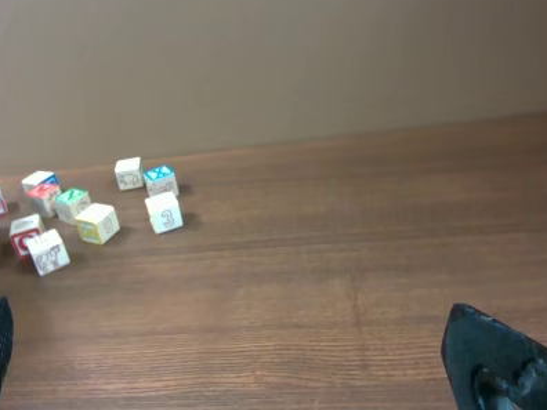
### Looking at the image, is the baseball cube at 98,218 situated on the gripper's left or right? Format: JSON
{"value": "left"}

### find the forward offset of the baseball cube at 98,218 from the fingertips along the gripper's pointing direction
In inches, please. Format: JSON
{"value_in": 12.7}

